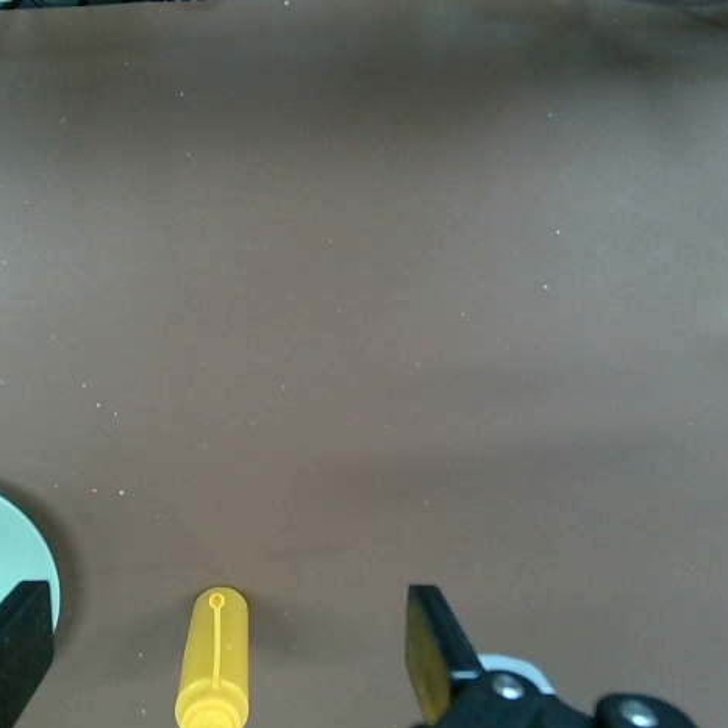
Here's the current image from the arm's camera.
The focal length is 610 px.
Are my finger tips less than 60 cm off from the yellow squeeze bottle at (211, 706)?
yes
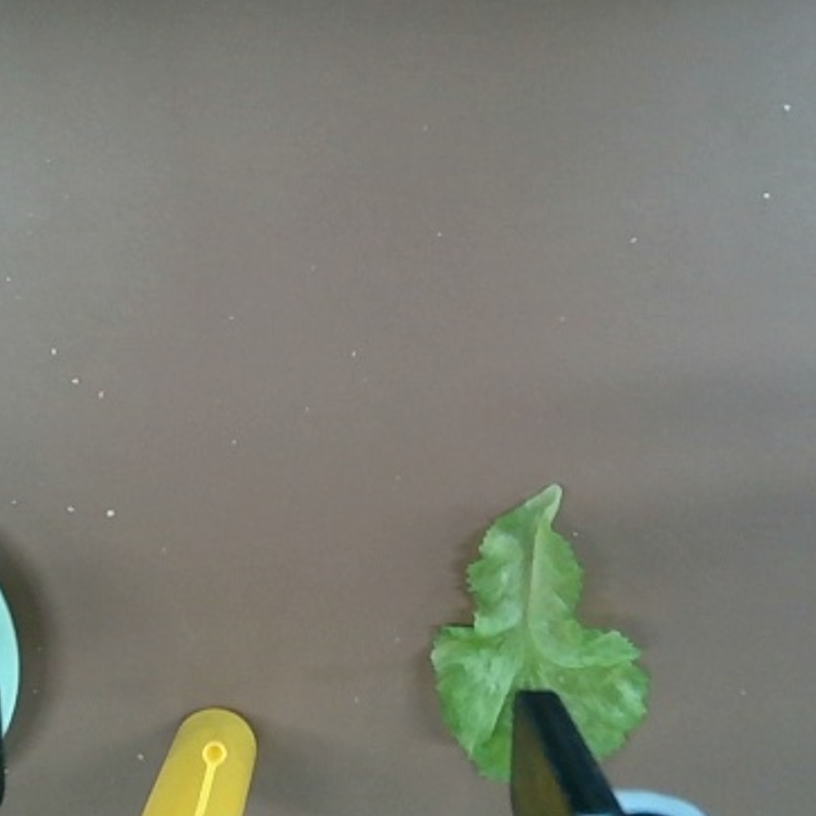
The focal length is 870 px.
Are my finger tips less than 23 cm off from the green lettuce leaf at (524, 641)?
no
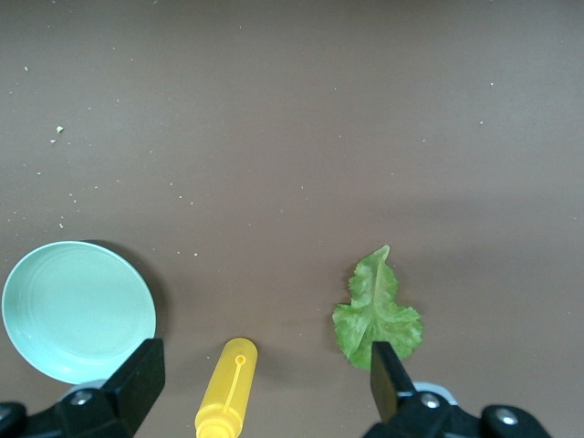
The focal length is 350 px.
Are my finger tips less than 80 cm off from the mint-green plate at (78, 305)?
yes
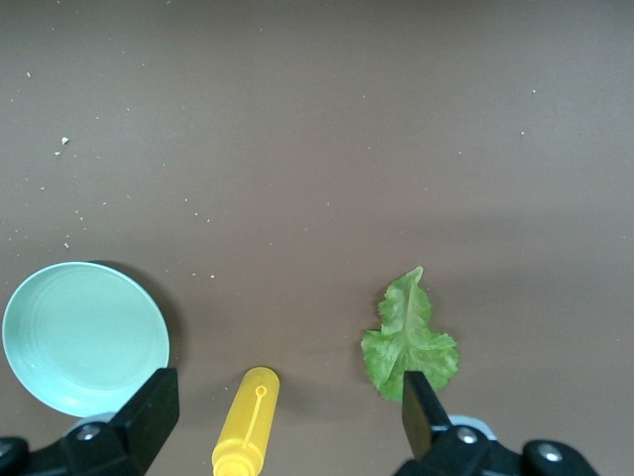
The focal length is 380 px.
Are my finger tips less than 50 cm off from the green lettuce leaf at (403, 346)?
yes
